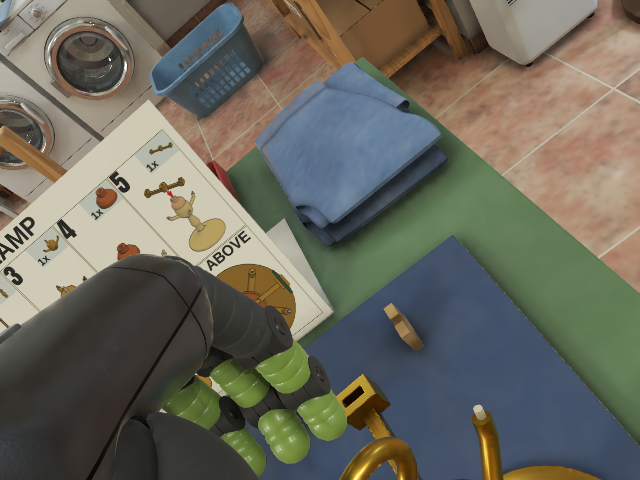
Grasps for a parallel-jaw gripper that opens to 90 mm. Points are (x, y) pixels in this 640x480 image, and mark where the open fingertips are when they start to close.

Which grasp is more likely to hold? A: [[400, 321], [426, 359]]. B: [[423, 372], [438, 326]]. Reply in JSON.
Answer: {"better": "A", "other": "slips"}

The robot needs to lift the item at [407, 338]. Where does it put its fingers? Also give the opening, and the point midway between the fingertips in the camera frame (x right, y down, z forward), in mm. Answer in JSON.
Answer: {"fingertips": [[399, 349], [427, 329]], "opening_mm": 33, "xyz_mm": [90, 96, 531]}

